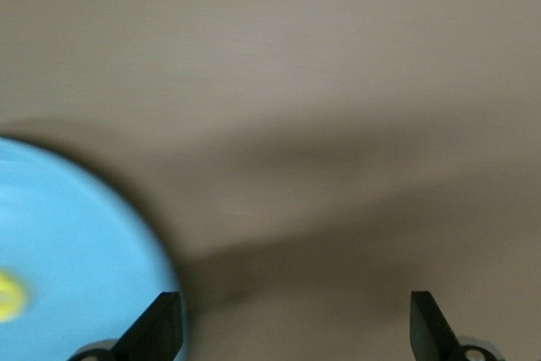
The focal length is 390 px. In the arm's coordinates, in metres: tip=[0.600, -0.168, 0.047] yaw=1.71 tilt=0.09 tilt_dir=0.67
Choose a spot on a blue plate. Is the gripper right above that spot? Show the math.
Blue plate: at (83, 266)
Spot straight below the gripper: (298, 247)
Offset right in the picture ≈ -0.116 m
Offset up in the picture ≈ -0.004 m
Picture right, in the arm's axes = (cos(yaw), sin(yaw)) = (cos(1.71), sin(1.71)) = (-0.139, 0.990)
Picture up, in the arm's axes = (-sin(yaw), cos(yaw)) = (-0.990, -0.139)
Move = offset right · picture right + offset up · picture up = -0.116 · (-0.139, 0.990) + (-0.004) · (-0.990, -0.139) = (0.020, -0.114) m
Target = tip + move = (0.600, -0.168) + (0.020, -0.114) = (0.620, -0.282) m
Length of the move = √(0.020² + (-0.114)²) = 0.116 m
Lined up (within 0.02 m)? 0.116 ≥ 0.02, so no
